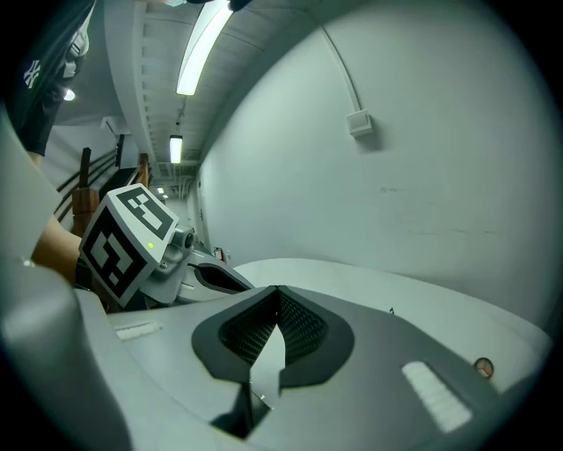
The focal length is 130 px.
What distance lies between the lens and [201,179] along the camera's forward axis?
2.754m

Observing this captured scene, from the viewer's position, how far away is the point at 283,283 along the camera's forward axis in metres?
0.468

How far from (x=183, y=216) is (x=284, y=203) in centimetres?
460.9

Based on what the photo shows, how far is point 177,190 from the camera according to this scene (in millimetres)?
3782

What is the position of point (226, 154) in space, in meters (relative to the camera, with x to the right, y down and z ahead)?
(-0.639, -0.815, 1.433)

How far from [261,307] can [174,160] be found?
3.468m

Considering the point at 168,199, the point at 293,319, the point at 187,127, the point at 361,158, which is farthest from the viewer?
the point at 168,199

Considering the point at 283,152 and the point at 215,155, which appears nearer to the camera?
the point at 283,152

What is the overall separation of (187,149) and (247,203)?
9.086 ft

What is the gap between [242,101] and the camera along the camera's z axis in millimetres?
1043

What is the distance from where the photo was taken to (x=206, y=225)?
2.897 metres

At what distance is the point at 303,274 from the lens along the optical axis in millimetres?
519

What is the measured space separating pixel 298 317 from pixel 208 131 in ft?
9.856

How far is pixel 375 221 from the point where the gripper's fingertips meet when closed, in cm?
50.0

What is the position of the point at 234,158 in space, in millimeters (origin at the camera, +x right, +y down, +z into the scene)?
(-475, -673, 1273)

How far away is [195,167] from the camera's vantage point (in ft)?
10.721

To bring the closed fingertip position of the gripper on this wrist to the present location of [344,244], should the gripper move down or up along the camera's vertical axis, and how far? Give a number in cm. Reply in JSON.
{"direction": "down", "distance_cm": 4.3}

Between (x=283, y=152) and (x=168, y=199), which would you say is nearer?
(x=283, y=152)

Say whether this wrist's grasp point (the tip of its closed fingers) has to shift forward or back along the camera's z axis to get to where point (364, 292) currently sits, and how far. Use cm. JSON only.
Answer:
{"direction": "forward", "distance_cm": 24.2}

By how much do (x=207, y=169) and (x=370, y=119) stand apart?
2.646m

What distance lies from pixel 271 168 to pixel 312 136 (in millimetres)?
352

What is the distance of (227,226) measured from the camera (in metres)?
1.681

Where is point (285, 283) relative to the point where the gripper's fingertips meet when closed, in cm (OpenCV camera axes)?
(2.7, 17.1, 36.1)

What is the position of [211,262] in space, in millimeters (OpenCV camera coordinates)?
(-90, 52, 161)

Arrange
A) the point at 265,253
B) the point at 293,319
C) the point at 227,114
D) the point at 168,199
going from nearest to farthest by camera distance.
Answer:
the point at 293,319
the point at 265,253
the point at 227,114
the point at 168,199

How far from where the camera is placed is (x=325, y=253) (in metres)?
0.630

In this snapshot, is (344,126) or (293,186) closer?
(344,126)
